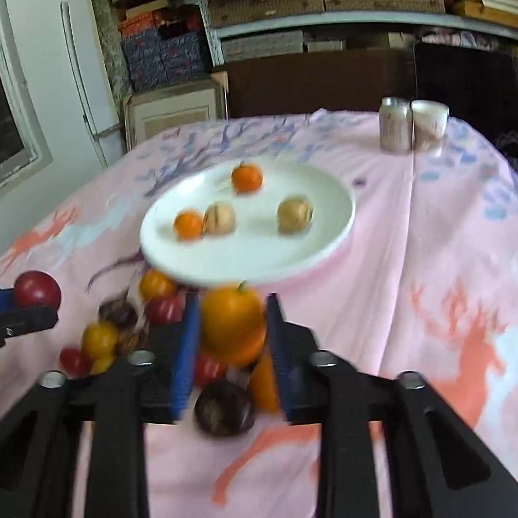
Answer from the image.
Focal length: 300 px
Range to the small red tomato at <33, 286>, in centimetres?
The depth is 17.1 cm.
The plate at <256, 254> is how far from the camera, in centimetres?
The camera is 32.0 cm from the plate at <256, 254>.
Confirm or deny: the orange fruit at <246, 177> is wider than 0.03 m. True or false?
true
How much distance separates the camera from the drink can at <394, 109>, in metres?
I'd estimate 0.435 m.
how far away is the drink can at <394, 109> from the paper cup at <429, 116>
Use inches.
About 2.5 in apart.
